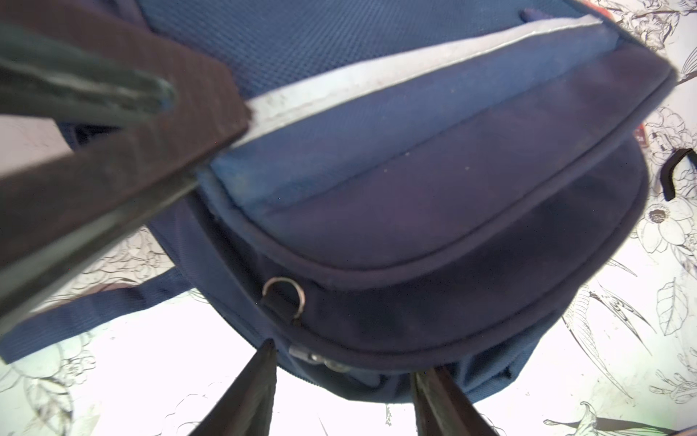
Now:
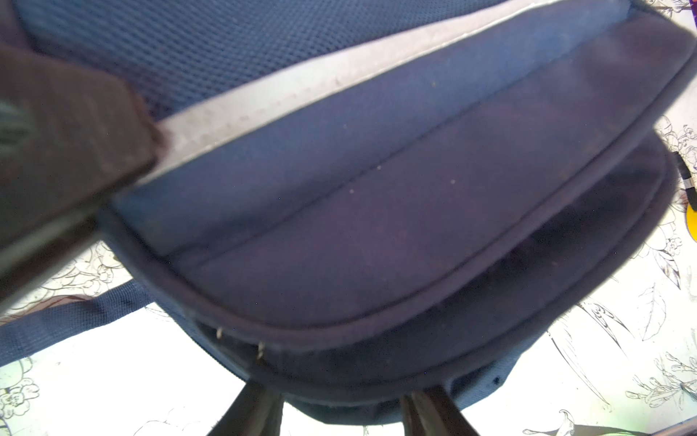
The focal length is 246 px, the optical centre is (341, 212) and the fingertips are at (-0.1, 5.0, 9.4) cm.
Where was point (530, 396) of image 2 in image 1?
[549, 387]
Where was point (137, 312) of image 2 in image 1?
[172, 299]
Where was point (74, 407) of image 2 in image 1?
[124, 379]
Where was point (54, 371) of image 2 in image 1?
[109, 345]
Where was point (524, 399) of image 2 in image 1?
[543, 390]
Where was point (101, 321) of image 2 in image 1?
[141, 305]
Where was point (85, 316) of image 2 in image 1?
[128, 301]
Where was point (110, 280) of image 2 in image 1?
[157, 265]
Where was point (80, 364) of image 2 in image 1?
[129, 341]
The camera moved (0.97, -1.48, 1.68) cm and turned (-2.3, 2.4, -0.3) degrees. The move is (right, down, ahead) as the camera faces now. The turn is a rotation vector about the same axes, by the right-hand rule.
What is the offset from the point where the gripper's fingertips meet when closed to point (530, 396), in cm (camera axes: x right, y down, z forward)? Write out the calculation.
In image 1: (549, 387)
Lens distortion: small
Corrected for the turn = (549, 387) rotated by (2.3, -2.4, 0.3) degrees = (526, 368)
Shift in y = 368 - 396 = -28 px
Pixels from centre = 368 - 212 = 156 px
Depth = (focal length * move down - pixels from centre * move ahead) / shift = (246 * (-1.48) - 156 * 1.68) / (-28) = (-364.08 - 262.08) / (-28) = -626.16 / (-28) = 22.4 cm
Right of the camera ~ 17.3 cm
Down from the camera ~ 15.7 cm
From the fingertips = (right, down, depth) - fingertips = (17.3, 15.7, 22.4) - (-0.1, 5.0, 9.4) = (17.4, 10.7, 13.0) cm
Would closing now pinch that exact spot? no
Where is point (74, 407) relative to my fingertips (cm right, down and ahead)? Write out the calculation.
In image 1: (124, 379)
Lens distortion: small
Corrected for the turn = (124, 379) rotated by (2.3, -2.4, 0.3) degrees = (110, 370)
Shift in y = 370 - 407 = -37 px
Pixels from centre = 370 - 212 = 158 px
Depth = (focal length * move down - pixels from centre * move ahead) / shift = (246 * (-1.48) - 158 * 1.68) / (-37) = (-364.08 - 265.44) / (-37) = -629.52 / (-37) = 17.0 cm
Right of the camera ~ -18.5 cm
Down from the camera ~ 12.7 cm
From the fingertips = (right, down, depth) - fingertips = (-18.5, 12.7, 17.0) - (-0.1, 5.0, 9.4) = (-18.4, 7.7, 7.6) cm
Would closing now pinch that exact spot? no
